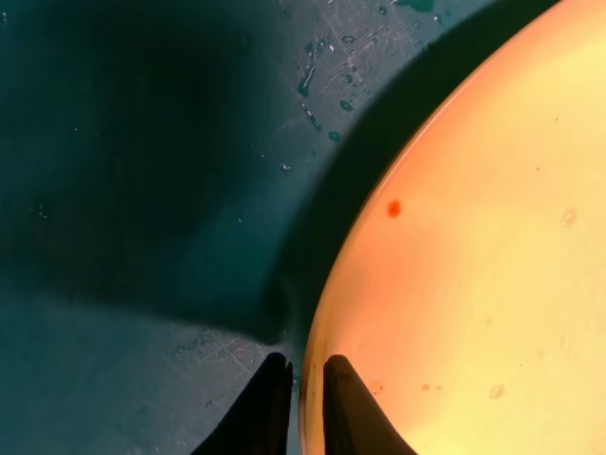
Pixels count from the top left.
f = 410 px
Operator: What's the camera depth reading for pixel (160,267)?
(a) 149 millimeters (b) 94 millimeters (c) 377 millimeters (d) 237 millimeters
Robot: b
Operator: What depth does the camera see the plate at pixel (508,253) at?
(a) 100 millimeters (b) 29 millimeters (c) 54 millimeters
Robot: a
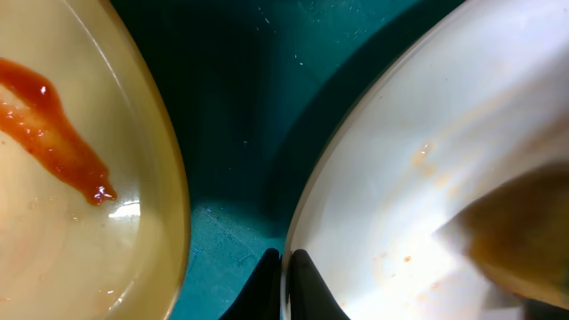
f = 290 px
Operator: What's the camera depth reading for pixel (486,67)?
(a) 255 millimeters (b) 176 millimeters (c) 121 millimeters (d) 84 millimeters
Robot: d
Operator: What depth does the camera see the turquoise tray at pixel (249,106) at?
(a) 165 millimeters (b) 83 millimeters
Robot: b
